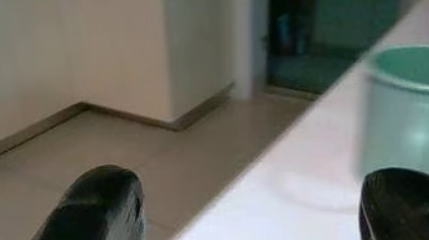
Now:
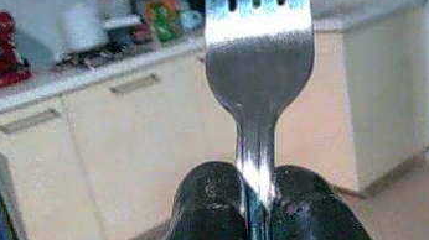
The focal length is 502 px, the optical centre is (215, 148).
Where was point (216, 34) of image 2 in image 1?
moved
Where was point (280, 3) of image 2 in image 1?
moved
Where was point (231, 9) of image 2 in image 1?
moved
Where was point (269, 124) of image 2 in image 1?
moved
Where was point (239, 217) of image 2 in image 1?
on the gripper
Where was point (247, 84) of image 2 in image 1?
moved
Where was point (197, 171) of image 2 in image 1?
on the gripper
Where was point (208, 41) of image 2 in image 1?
moved
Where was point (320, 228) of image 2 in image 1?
on the gripper
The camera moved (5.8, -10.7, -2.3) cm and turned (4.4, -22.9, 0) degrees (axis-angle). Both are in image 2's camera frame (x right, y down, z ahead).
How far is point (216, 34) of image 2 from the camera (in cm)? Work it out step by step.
Same point in image 1: it moved, so can't triangulate
Depth ≈ 11.5 cm
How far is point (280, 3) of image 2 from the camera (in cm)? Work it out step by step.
Same point in image 1: it moved, so can't triangulate
Depth ≈ 11.7 cm
